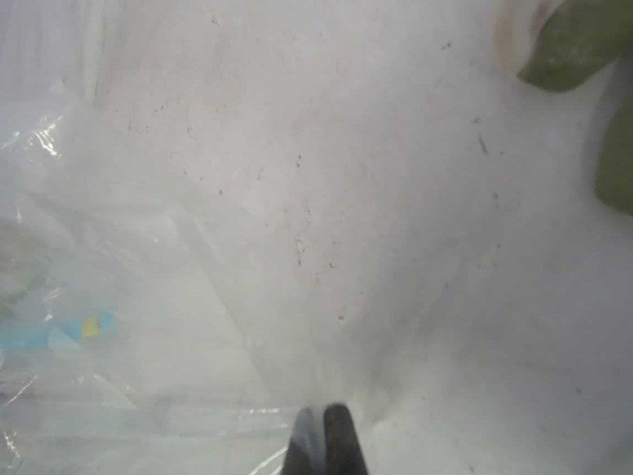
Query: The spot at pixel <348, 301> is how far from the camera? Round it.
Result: 5 inches
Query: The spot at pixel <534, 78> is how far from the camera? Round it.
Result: 3 inches
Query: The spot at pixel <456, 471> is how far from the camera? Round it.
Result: 4 inches
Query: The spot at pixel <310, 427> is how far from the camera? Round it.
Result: 3 inches
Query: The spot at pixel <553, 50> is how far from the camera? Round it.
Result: 3 inches
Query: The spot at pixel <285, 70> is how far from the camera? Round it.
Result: 5 inches
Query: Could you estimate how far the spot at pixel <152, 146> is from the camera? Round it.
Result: 8 inches
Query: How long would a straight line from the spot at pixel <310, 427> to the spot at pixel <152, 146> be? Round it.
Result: 7 inches
